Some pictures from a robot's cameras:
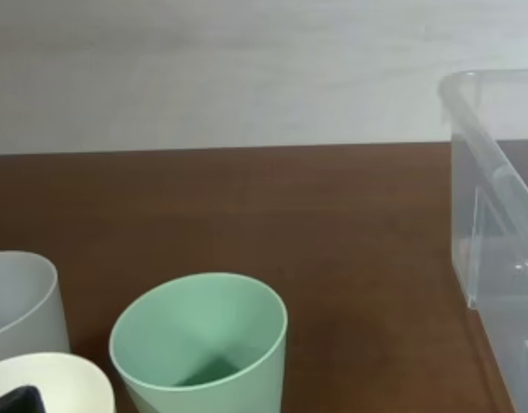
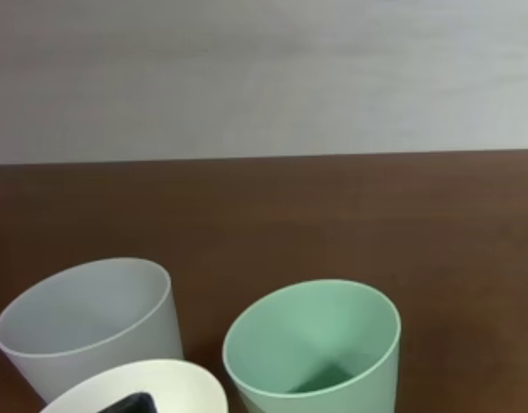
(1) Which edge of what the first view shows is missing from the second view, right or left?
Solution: Right.
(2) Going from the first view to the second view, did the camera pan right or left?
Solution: Left.
